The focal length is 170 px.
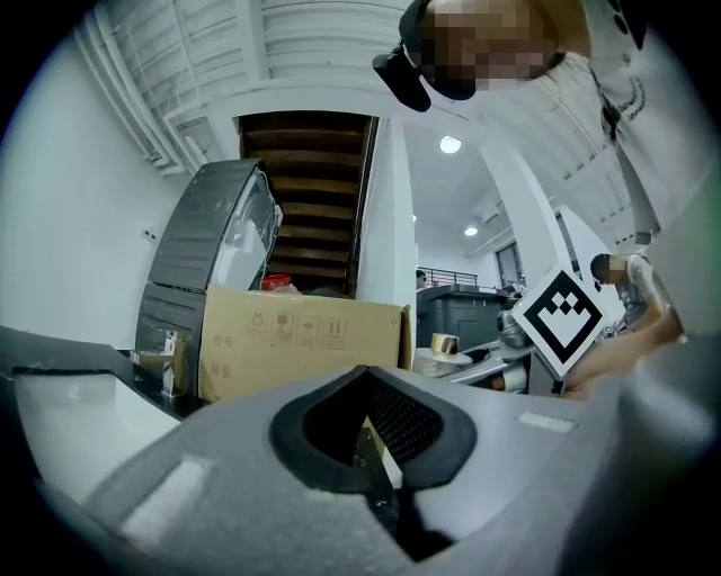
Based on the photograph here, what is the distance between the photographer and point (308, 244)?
2.059m

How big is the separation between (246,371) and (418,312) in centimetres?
77.4

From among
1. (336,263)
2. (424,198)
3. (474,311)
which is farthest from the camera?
(424,198)

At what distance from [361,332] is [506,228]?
7761 mm

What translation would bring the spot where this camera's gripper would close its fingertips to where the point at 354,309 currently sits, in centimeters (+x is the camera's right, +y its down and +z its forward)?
(-2.6, 0.5, 27.8)

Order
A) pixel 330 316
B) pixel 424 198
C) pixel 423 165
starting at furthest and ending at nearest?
1. pixel 424 198
2. pixel 423 165
3. pixel 330 316

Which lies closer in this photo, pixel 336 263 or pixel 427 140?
pixel 336 263

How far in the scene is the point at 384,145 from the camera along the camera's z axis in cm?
112.4

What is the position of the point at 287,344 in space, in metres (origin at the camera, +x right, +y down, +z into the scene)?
(-0.168, 0.137, 0.355)

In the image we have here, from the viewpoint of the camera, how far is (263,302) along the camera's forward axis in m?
0.361

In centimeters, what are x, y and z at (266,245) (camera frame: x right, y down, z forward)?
(-65.9, -26.8, 106.6)

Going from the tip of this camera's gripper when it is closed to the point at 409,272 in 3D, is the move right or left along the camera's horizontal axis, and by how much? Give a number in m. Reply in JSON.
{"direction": "right", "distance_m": 0.183}

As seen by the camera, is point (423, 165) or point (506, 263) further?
point (506, 263)

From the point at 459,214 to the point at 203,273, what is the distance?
6760mm

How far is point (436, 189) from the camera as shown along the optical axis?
449.9cm

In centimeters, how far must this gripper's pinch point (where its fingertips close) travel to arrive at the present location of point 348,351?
28.3

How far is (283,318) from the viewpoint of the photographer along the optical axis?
14.23 inches

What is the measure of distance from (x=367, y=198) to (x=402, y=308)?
1.520 metres

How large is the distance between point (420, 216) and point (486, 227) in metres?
2.701

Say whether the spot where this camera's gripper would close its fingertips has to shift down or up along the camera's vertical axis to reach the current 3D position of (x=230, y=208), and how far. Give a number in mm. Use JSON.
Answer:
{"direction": "up", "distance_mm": 440}

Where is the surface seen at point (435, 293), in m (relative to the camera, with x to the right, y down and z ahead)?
(0.364, 0.043, 0.807)

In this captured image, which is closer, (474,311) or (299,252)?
(474,311)

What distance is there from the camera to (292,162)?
1356mm

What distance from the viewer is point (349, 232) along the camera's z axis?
75.52 inches

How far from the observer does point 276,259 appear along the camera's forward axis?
7.050 ft

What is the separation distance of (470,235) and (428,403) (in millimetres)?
8001

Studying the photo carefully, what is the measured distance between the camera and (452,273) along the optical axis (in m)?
6.664
